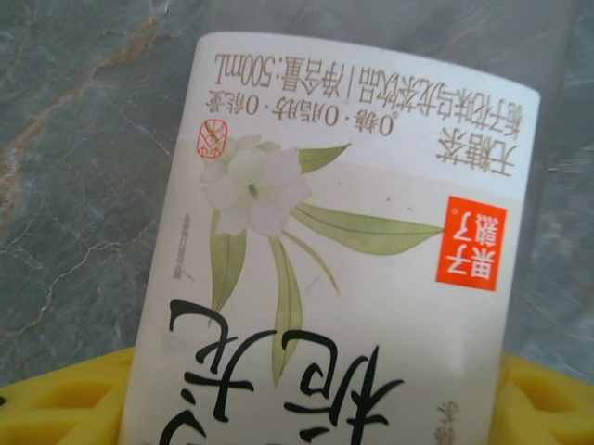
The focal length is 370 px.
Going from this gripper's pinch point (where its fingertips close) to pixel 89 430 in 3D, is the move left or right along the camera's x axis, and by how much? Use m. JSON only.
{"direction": "left", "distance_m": 0.030}

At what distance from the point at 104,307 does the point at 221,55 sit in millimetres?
99

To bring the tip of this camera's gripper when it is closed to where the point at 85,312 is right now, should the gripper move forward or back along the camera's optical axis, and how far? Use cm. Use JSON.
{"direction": "forward", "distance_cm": 2.7}

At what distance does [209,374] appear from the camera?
0.175 ft

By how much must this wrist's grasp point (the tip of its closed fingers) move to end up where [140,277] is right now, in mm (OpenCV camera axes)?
(-53, -16, 30)

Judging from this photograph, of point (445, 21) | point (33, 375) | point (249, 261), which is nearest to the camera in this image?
point (249, 261)

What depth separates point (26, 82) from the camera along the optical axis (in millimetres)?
125

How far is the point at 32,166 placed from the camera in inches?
4.83

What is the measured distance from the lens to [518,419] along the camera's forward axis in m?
0.05

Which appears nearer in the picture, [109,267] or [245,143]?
[245,143]

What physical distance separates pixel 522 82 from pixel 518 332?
0.319 feet

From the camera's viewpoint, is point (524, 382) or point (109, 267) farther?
point (109, 267)

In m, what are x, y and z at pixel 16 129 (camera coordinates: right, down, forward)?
(-0.094, -0.032, 0.123)

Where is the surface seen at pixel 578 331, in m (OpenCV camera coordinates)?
(0.108, 0.041, 0.137)

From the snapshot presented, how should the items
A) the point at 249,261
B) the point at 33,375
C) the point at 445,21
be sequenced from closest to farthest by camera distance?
the point at 249,261 < the point at 33,375 < the point at 445,21

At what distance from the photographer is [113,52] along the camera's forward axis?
0.421 ft

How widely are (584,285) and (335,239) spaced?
138mm

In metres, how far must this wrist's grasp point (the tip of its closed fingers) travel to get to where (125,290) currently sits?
0.07

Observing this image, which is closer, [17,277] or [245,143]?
[245,143]

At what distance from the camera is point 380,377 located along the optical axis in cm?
5.2

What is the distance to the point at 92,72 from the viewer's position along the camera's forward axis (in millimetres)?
127

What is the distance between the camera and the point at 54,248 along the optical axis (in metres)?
0.12

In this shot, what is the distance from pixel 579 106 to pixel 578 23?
0.113 ft

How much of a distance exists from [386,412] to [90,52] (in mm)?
143

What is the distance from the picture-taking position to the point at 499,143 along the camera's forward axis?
0.06 metres

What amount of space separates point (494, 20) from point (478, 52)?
15 mm

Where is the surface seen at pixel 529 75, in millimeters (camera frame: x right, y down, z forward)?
(94, -59, 143)
